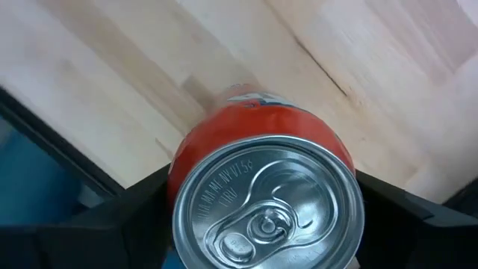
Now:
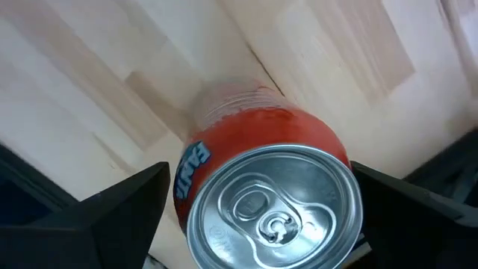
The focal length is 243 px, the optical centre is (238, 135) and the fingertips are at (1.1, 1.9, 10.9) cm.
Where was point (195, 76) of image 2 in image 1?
[246, 75]
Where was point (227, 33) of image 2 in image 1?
[275, 31]
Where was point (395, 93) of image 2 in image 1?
[462, 71]
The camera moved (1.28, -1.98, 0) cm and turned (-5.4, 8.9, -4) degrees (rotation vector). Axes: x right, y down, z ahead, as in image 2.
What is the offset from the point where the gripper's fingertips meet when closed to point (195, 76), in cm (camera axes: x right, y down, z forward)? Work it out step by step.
In image 1: (246, 75)
Lens distortion: small
Corrected for the turn = (246, 75) rotated by (5.4, -8.9, 4) degrees = (213, 49)
Shift in y = 49 - 76 = -27 px
Pixels from centre = 49 - 135 = -86 px
Depth = (focal length * move down - pixels from centre * move ahead) / shift = (243 * (-1.98) - (-86) * 0) / (-27) = (-481.14 - 0) / (-27) = -481.14 / (-27) = 17.8 cm
Right of the camera = (x - centre x) * depth / focal length = (195 - 238) * 17.8 / 243 = -3.1 cm
Down from the camera = (y - centre y) * depth / focal length = (76 - 135) * 17.8 / 243 = -4.3 cm
From the fingertips = (right, down, depth) - fingertips = (-3.1, -4.3, 17.8) - (1.1, 1.9, 10.9) = (-4.2, -6.2, 6.9) cm
Is that point where the fingertips would close? no
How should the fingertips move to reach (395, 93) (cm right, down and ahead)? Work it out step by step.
In image 1: (462, 71)
Lens distortion: small
Corrected for the turn = (462, 71) rotated by (5.4, -8.9, 4) degrees = (409, 68)
Shift in y = 68 - 93 = -25 px
Pixels from centre = 68 - 135 = -67 px
Depth = (focal length * move down - pixels from centre * move ahead) / shift = (243 * (-1.98) - (-67) * 0) / (-25) = (-481.14 - 0) / (-25) = -481.14 / (-25) = 19.2 cm
Right of the camera ≈ 12.6 cm
Down from the camera ≈ -3.3 cm
From the fingertips = (right, down, depth) - fingertips = (12.6, -3.3, 19.2) - (1.1, 1.9, 10.9) = (11.5, -5.2, 8.3) cm
Is that point where the fingertips would close? no
